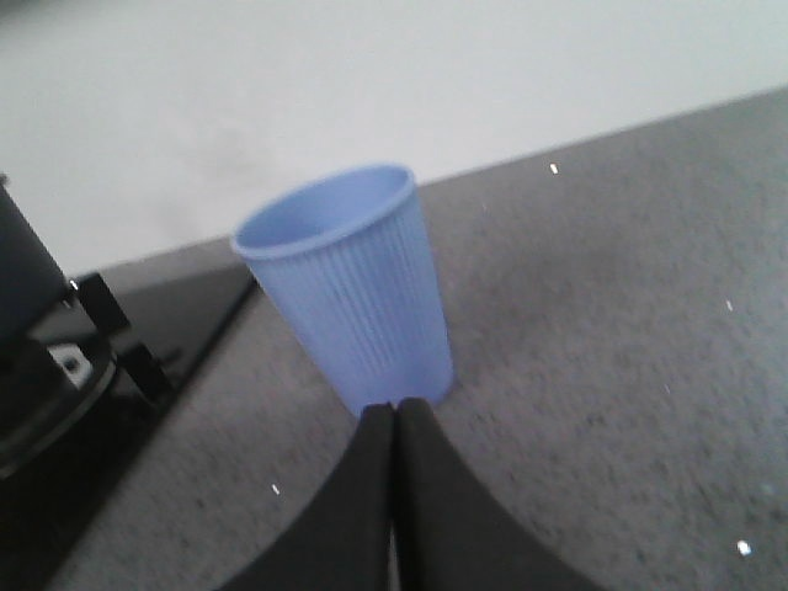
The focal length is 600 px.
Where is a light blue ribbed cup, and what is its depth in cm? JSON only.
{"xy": [337, 253], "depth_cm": 21.3}
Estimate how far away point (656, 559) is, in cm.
19.1
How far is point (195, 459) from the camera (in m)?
0.306
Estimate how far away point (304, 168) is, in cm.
57.9
